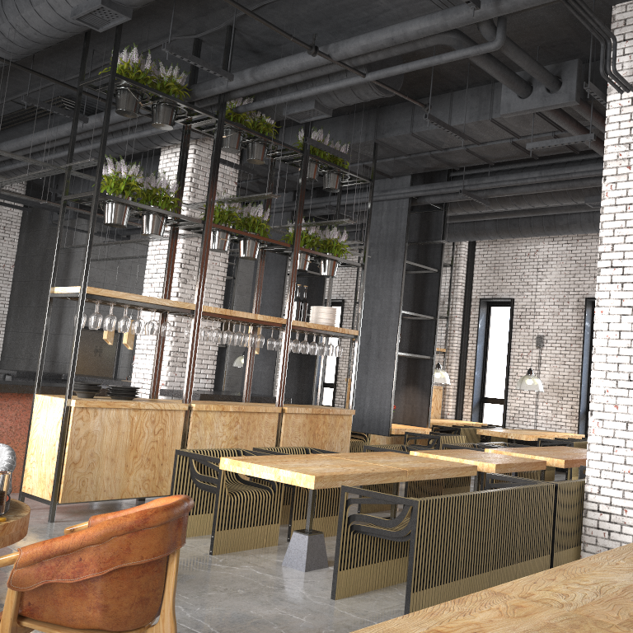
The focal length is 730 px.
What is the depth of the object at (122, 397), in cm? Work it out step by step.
Opposite edges: (105, 396), (135, 397)
Real size ≈ 28.3 cm
Size in pixels = √((135 - 105)² + (397 - 396)²) = 30 px
Distance from the camera = focal length · real size / size in pixels = 730 · 28.3 / 30 = 688.6 cm
